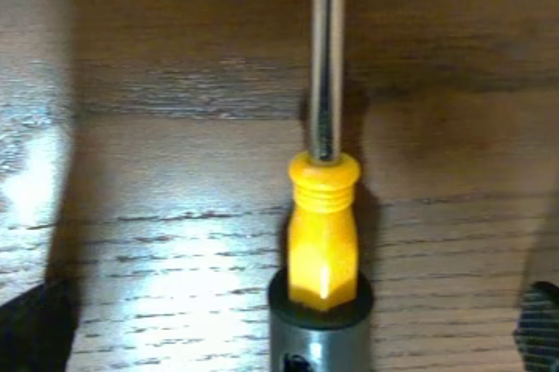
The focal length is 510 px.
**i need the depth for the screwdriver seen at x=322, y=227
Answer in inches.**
approx. 3.0 inches

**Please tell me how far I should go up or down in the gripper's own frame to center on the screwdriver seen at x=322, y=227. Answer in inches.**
up by 1.1 inches

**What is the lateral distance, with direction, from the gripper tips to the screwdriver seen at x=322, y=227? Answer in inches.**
right by 0.2 inches

